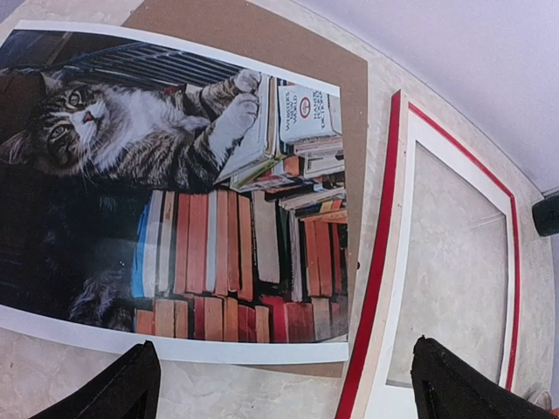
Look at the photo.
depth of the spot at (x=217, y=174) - 0.255 m
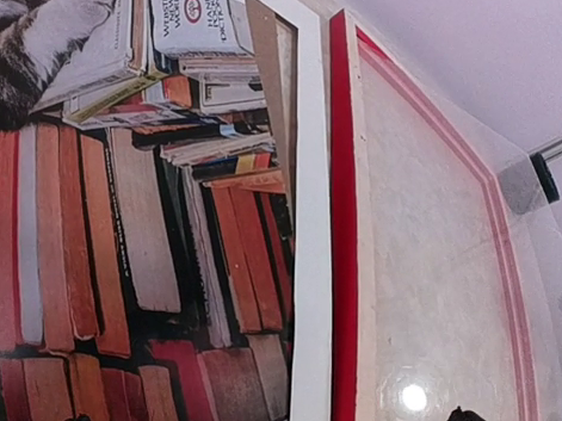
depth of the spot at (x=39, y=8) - 0.121 m
